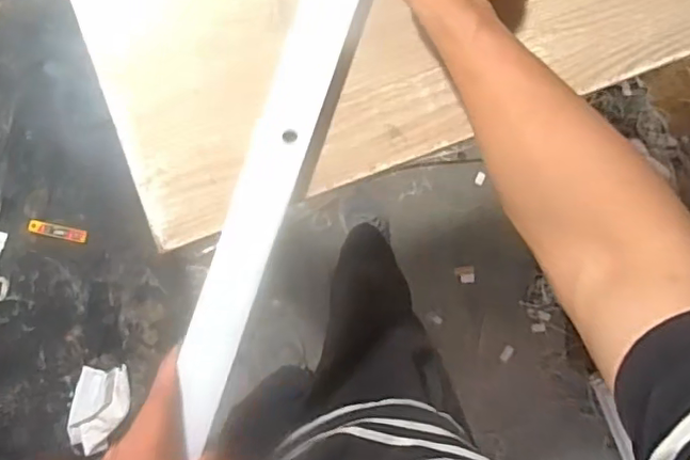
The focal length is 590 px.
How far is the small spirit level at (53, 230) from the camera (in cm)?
135.7
